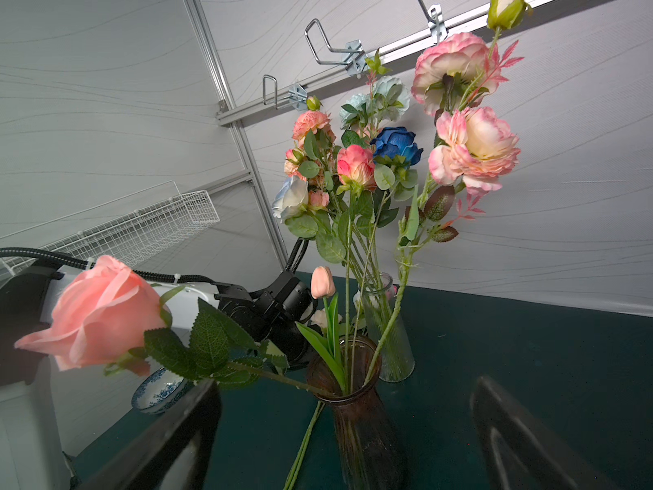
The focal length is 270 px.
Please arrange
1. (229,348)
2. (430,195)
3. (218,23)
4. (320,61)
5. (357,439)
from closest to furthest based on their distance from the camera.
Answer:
(229,348), (430,195), (357,439), (320,61), (218,23)

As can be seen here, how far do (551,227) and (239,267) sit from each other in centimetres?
92.0

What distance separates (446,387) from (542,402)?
0.15m

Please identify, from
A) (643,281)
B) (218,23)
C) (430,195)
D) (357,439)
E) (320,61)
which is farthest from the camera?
(218,23)

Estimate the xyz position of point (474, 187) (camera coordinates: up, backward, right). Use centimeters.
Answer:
(4.5, -22.1, 12.3)

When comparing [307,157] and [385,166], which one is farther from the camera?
[307,157]

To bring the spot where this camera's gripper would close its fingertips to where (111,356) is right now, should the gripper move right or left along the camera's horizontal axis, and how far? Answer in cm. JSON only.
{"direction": "left", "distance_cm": 12.2}

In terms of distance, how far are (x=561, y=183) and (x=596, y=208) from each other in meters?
0.08

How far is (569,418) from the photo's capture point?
1.372ft

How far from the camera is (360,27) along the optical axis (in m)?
0.63

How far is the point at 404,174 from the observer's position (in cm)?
41.0

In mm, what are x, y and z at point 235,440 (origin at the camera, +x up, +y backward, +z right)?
(-356, -553, -176)

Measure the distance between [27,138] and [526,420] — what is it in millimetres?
948

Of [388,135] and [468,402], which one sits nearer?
[388,135]

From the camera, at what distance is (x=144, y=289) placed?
0.17 metres

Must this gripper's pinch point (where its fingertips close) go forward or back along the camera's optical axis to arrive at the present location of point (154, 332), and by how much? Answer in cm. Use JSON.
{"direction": "forward", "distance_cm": 7.2}

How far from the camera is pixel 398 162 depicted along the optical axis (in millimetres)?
397

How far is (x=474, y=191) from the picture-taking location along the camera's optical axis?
225 millimetres

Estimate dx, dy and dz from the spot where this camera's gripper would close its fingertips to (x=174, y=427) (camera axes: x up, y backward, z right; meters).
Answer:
(0.004, 0.020, -0.046)

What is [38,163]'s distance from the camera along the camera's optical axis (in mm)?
650

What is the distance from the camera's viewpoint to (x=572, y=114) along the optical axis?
46.9 cm

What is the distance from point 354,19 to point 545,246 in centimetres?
64.7

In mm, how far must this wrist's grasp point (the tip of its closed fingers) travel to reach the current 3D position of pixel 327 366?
304

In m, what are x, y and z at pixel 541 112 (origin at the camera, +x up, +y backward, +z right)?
(0.235, -0.495, 0.410)

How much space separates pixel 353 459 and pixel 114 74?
39.16 inches

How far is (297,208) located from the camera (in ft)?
1.50
